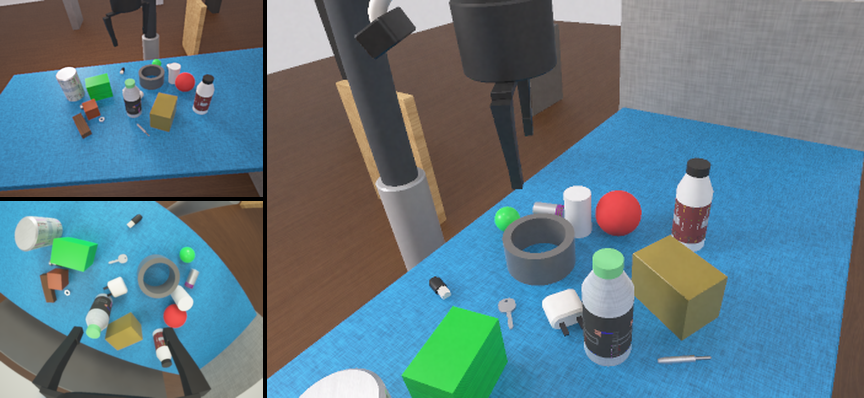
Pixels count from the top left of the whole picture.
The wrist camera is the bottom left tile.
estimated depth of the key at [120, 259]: 12.0 inches
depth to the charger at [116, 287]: 12.6 inches
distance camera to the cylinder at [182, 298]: 11.2 inches
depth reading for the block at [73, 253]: 9.0 inches
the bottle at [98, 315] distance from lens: 10.6 inches
